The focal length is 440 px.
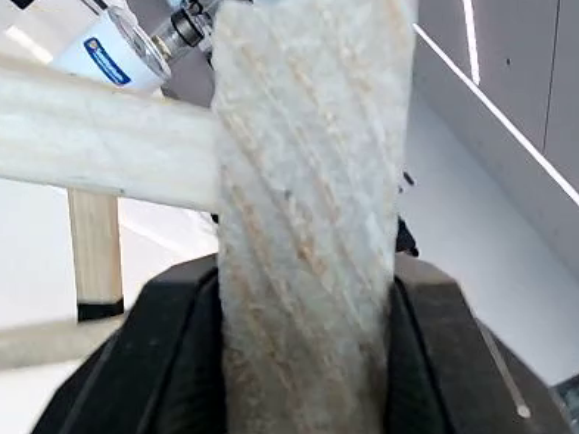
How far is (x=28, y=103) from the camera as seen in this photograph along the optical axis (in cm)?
8.0

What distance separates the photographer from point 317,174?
7.1 cm

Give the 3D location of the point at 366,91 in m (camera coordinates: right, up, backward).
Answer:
(0.012, 0.020, -0.072)

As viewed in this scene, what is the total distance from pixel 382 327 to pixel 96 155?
5.8 cm

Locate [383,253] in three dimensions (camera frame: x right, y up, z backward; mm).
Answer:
(15, -6, -71)

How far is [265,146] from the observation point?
0.072m

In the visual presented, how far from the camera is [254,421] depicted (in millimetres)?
74

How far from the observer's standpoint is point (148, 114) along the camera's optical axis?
7.9 cm

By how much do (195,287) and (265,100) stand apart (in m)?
0.033

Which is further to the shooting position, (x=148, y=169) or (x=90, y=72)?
(x=90, y=72)

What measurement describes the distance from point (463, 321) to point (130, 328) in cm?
4.8

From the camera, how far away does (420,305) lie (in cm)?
6.7

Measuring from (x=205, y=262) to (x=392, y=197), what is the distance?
37 millimetres

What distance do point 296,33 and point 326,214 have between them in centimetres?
2.9

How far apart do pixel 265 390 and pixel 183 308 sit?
0.78 inches

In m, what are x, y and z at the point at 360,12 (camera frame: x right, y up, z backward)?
(0.011, 0.032, -0.072)

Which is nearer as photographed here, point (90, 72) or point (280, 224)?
point (280, 224)

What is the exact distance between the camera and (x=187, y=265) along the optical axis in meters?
0.083

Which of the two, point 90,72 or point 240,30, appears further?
point 90,72

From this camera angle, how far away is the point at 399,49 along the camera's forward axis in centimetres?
7.2

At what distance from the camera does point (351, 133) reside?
0.072 m
